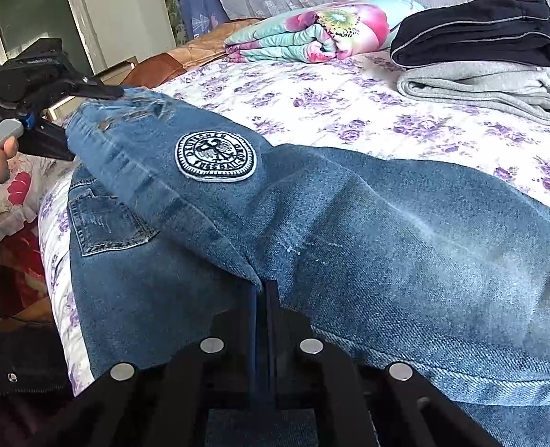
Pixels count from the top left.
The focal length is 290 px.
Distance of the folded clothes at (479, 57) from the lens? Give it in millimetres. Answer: about 238 millimetres
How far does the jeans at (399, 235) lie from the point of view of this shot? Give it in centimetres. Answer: about 13.1 centimetres
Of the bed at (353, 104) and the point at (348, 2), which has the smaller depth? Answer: the bed at (353, 104)
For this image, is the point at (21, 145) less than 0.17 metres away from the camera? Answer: no
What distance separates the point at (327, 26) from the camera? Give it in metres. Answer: about 0.444 metres
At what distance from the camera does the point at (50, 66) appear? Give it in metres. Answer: about 0.162 metres
